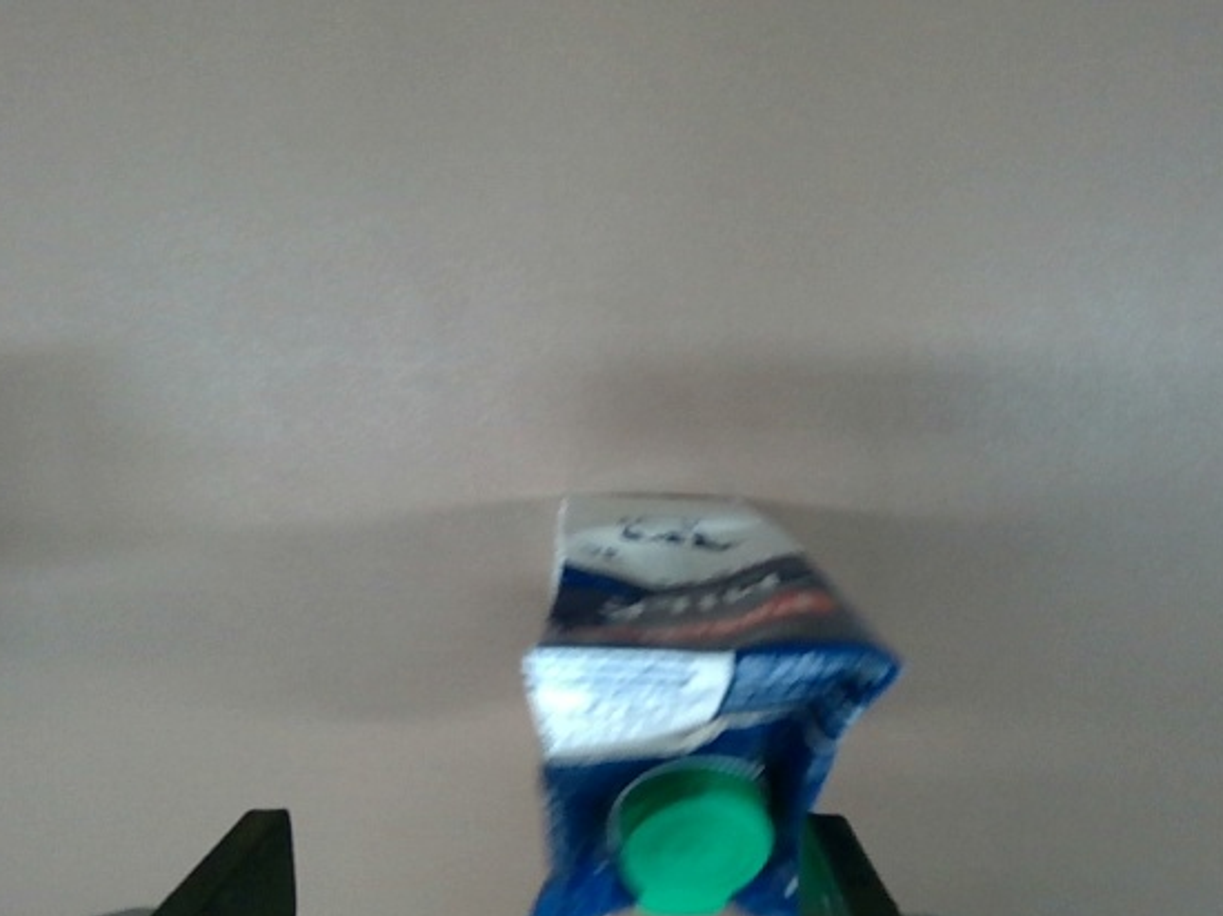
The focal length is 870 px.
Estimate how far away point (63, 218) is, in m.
0.317
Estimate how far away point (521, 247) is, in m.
0.320
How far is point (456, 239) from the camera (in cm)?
31.9
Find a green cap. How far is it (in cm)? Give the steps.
Pixel: (694, 823)
Opposite edges: (617, 842), (772, 842)
Size in pixels = 772 - 617 = 155 px
True size: about 3.0 cm
Depth = focal length * true size / size in pixels = 870 * 3.0 / 155 = 16.8 cm
